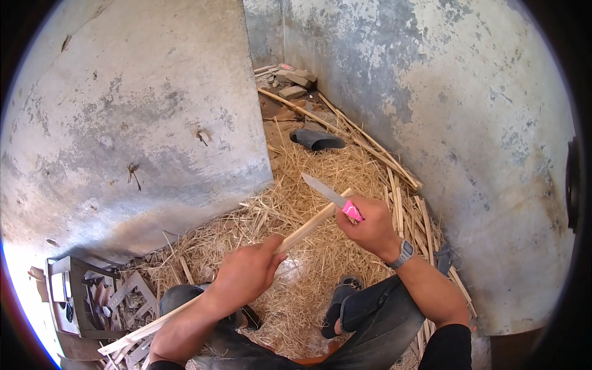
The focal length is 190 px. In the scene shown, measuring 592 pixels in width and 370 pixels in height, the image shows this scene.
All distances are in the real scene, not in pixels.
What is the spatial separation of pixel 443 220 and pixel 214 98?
1.105 metres

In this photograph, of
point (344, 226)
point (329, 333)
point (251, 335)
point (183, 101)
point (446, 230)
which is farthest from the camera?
point (446, 230)

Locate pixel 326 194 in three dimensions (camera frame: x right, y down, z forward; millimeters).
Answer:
(53, 13, 270)

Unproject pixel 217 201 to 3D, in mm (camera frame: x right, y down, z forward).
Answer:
(-311, 72, 781)

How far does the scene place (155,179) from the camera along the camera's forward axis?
50.8 cm

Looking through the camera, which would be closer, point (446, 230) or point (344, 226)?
point (344, 226)

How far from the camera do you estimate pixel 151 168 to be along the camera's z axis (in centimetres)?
46.8

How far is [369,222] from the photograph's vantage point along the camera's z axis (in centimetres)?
28.5

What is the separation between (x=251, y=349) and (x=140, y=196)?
0.598 m

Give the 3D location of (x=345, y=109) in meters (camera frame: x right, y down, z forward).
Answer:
(0.389, -0.524, 1.205)

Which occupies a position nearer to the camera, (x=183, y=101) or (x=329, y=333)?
(x=183, y=101)

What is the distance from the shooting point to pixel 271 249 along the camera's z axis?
0.282m

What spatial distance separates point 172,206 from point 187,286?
43.0cm

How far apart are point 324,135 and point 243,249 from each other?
73.9 centimetres

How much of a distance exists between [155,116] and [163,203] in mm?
384

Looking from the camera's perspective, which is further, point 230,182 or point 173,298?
point 230,182

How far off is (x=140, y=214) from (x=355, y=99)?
1.303 m

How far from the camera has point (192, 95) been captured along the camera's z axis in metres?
0.374

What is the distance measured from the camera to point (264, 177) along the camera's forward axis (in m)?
0.796

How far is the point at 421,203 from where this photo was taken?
826 millimetres

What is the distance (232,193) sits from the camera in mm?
785

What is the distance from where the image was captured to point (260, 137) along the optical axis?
60.0 centimetres

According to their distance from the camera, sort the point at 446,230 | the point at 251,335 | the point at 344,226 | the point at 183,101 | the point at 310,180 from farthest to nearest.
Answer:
the point at 446,230 → the point at 251,335 → the point at 183,101 → the point at 344,226 → the point at 310,180
